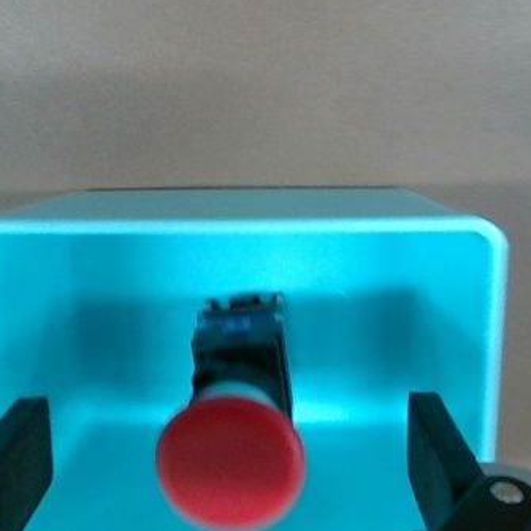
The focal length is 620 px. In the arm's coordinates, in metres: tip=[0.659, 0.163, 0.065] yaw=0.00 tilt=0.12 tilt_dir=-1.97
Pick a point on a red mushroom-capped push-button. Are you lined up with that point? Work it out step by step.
Red mushroom-capped push-button: at (230, 465)
Going straight down, the gripper lands at: (232, 410)
Error right in the picture ≈ 0.001 m
Error up in the picture ≈ -0.007 m
Picture right, in the arm's axes = (cos(yaw), sin(yaw)) = (cos(0.00), sin(0.00)) = (1.000, 0.000)
Picture up, in the arm's axes = (-sin(yaw), cos(yaw)) = (0.000, 1.000)
Move = error right × picture right + error up × picture up = 0.001 × (1.000, 0.000) + (-0.007) × (0.000, 1.000) = (0.001, -0.007) m
Goal = tip + move = (0.659, 0.163) + (0.001, -0.007) = (0.660, 0.156) m
Distance to move = √(0.001² + (-0.007)²) = 0.007 m
Lined up (within 0.02 m)? 0.007 < 0.02, so yes
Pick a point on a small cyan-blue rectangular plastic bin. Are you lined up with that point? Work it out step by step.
Small cyan-blue rectangular plastic bin: at (474, 268)
Going straight down, the gripper lands at: (232, 410)
Error right in the picture ≈ 0.065 m
Error up in the picture ≈ 0.037 m
Picture right, in the arm's axes = (cos(yaw), sin(yaw)) = (cos(0.00), sin(0.00)) = (1.000, 0.000)
Picture up, in the arm's axes = (-sin(yaw), cos(yaw)) = (0.000, 1.000)
Move = error right × picture right + error up × picture up = 0.065 × (1.000, 0.000) + 0.037 × (0.000, 1.000) = (0.065, 0.037) m
Goal = tip + move = (0.659, 0.163) + (0.065, 0.037) = (0.724, 0.200) m
Distance to move = √(0.065² + 0.037²) = 0.075 m
Lined up (within 0.02 m)? 0.075 ≥ 0.02, so no
